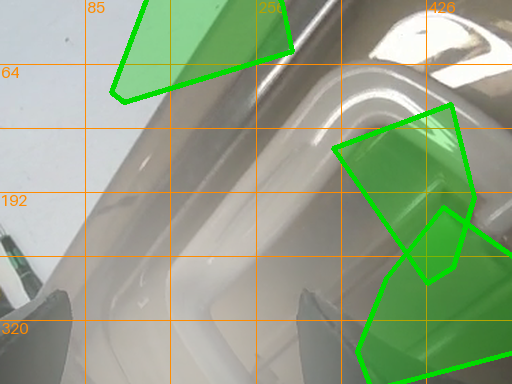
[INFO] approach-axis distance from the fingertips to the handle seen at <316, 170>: 3 cm.
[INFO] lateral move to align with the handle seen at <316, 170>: Right by 4 cm.
